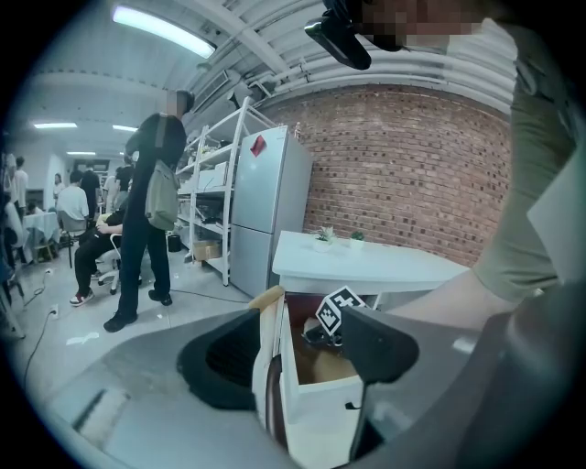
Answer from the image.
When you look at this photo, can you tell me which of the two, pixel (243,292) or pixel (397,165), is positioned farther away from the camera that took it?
Seen from the camera, of pixel (243,292) and pixel (397,165) the further one is pixel (243,292).
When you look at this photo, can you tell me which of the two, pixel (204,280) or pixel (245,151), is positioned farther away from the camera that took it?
Seen from the camera, of pixel (204,280) and pixel (245,151) the further one is pixel (204,280).
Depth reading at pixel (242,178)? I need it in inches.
Looking through the camera, pixel (242,178) is about 42.8 inches away.
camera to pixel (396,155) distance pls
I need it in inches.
Along the camera's viewing axis, pixel (396,155) is 37.5 inches out.
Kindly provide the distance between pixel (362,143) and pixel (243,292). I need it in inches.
distance from pixel (362,143) to pixel (243,292) is roughly 72.7 inches
